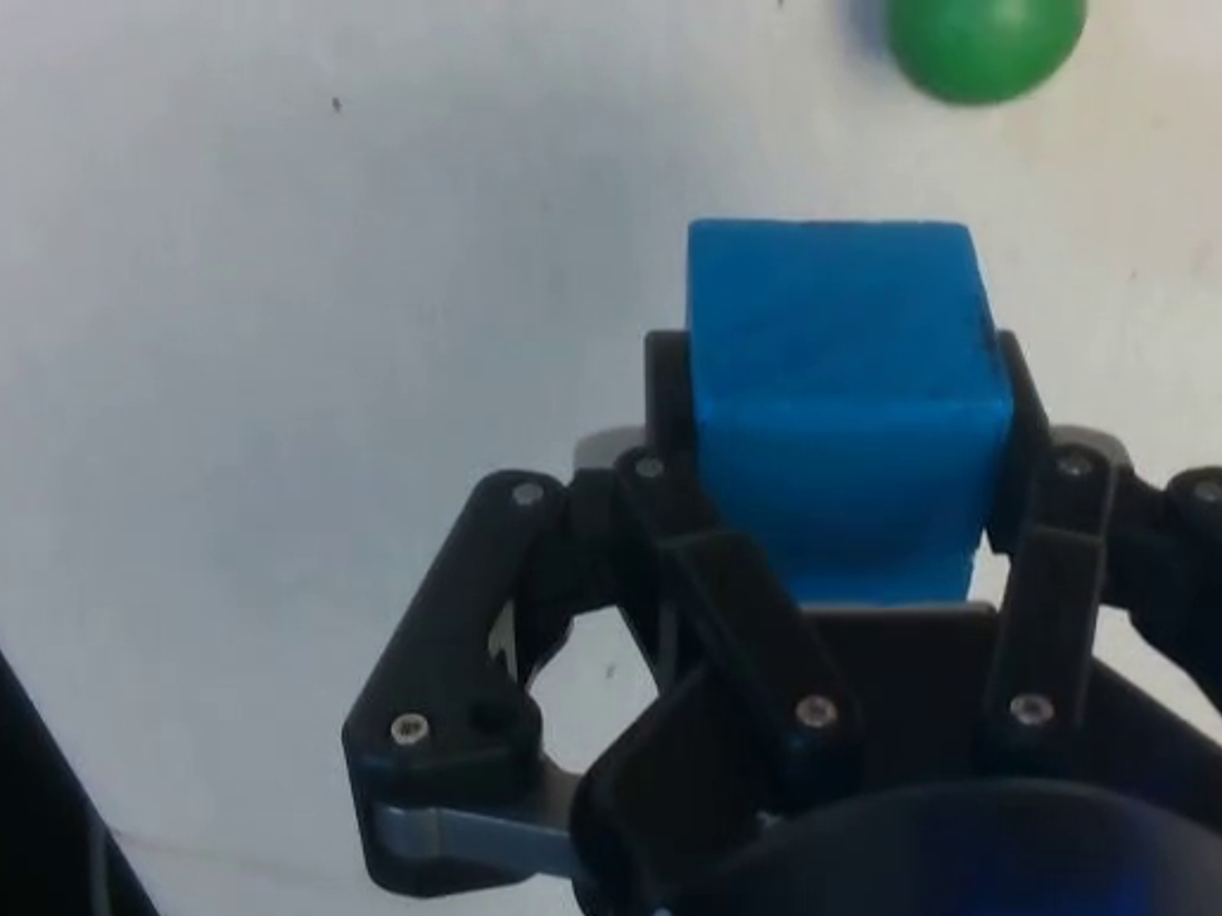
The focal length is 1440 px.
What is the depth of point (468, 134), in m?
0.372
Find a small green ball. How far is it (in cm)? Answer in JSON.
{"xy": [969, 48], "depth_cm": 30.9}
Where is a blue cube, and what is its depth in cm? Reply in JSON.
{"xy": [853, 397], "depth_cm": 19.0}
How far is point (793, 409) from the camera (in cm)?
18.9
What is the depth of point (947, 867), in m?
0.114
